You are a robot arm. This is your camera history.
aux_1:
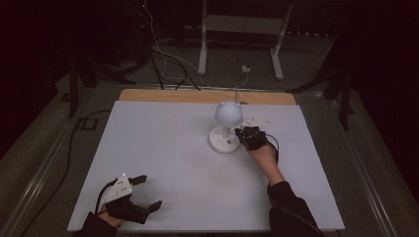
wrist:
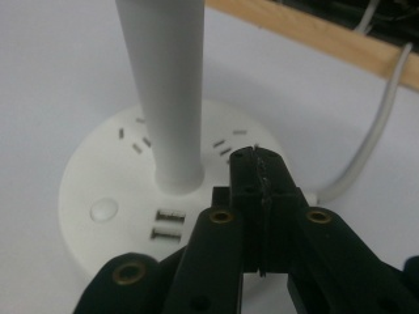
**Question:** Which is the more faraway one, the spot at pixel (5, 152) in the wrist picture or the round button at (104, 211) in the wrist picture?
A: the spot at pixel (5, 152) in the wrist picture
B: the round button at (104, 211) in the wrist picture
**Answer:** A: the spot at pixel (5, 152) in the wrist picture

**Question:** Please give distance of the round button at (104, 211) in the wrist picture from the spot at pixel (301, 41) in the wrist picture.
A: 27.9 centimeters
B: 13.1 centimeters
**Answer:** A: 27.9 centimeters

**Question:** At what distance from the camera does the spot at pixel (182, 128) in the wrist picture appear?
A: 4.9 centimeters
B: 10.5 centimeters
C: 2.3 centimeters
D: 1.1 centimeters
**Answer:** B: 10.5 centimeters

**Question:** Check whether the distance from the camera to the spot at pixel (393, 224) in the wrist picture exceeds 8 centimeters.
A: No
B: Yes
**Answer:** B: Yes

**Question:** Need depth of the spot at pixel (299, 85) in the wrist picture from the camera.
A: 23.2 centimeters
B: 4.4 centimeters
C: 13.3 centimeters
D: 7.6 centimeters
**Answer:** A: 23.2 centimeters

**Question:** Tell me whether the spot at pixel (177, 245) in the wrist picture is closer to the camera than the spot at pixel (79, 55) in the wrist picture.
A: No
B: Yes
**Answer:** B: Yes

